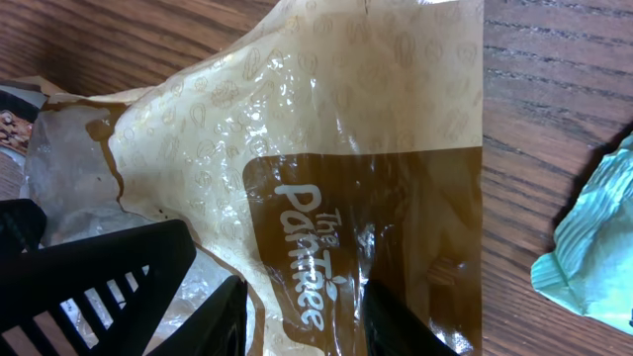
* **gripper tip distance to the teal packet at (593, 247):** 8.5 centimetres.
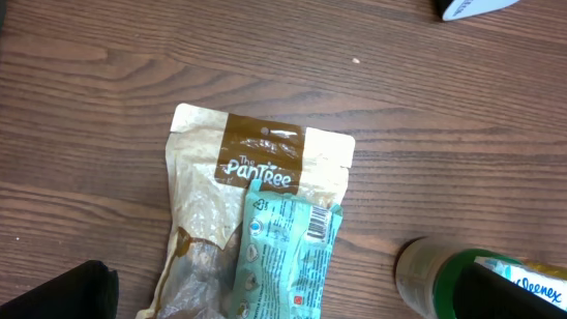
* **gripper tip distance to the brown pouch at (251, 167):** 18.1 centimetres.
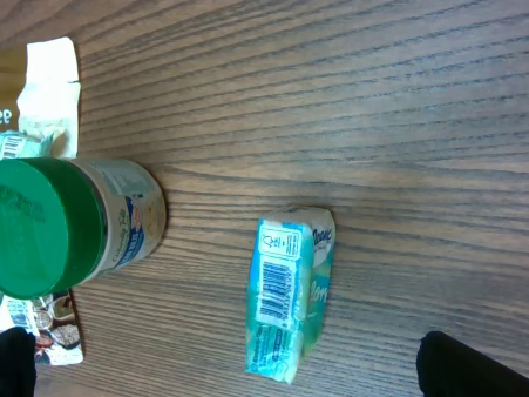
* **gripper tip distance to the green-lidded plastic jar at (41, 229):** 11.6 centimetres.
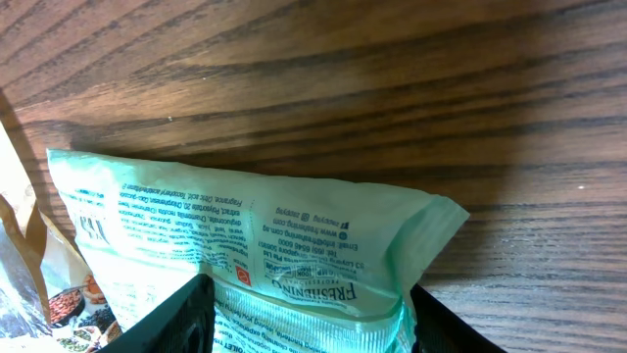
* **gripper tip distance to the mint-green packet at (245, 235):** 2.9 centimetres.
